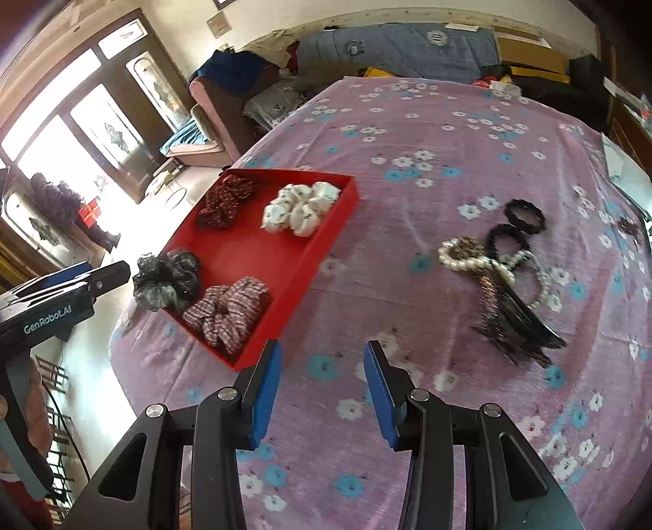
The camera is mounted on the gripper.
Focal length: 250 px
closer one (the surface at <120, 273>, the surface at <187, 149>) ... the surface at <120, 273>
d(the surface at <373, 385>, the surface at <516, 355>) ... 16.0 cm
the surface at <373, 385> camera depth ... 9.4 cm
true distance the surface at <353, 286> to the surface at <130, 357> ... 33.3 cm
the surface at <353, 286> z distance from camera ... 24.0 cm
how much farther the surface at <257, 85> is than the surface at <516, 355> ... 122.2 cm
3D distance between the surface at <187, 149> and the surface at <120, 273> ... 254.2 cm
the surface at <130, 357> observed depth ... 27.7 cm
